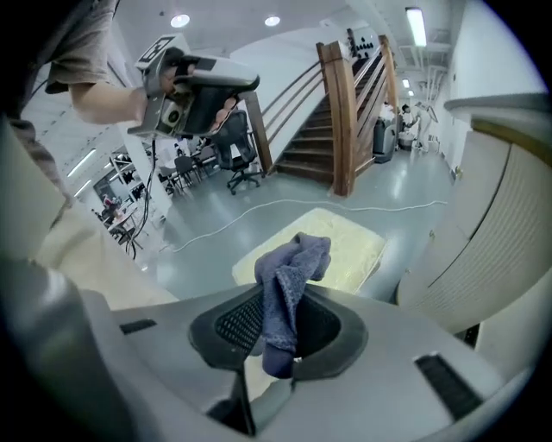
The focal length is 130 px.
Prompt: Please compare the spot at pixel [307, 145] and the spot at pixel [401, 224] and say which is nearer to the camera.
Response: the spot at pixel [401, 224]

Prompt: depth of the spot at pixel [341, 249]
Response: ~11.1 inches

Prompt: Please tell me the depth of the spot at pixel [199, 184] as seen from the camera.
Response: ~116.5 inches

Prompt: Okay, the spot at pixel [350, 243] versus the spot at pixel [214, 236]: which one's closer to the camera?
Response: the spot at pixel [350, 243]

Prompt: In this picture, how far from the camera is the spot at pixel [210, 182]?
Response: ~109.2 inches

Prompt: Compute the norm of the vector from the spot at pixel [199, 184] to the spot at pixel [341, 249].
Response: ~141.0 inches

